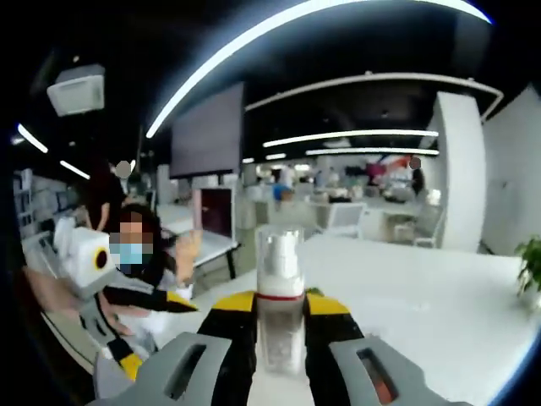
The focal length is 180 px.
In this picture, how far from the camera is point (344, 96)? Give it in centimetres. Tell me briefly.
Somewhere near 279 cm.
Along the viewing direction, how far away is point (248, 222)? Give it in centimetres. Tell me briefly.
Somewhere near 394 cm.
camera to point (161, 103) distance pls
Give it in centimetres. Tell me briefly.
236 cm from the camera.
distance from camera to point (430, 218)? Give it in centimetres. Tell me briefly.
Approximately 155 cm.
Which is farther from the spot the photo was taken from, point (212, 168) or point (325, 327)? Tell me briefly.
Looks like point (212, 168).
